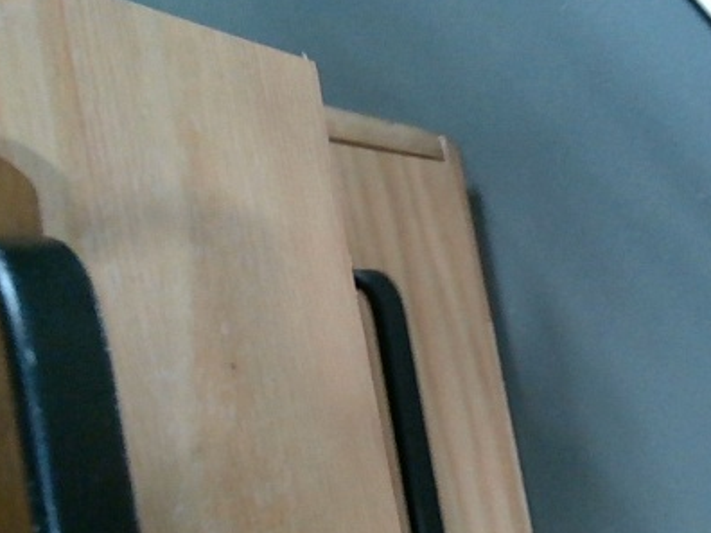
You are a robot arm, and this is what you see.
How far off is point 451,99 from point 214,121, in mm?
Approx. 212 mm
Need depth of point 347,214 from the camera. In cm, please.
Approx. 29.6 cm
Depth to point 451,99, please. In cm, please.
Approx. 38.6 cm
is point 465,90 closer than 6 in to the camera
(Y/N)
N
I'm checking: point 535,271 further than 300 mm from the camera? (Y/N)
Y
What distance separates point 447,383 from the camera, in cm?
Approx. 31.4 cm
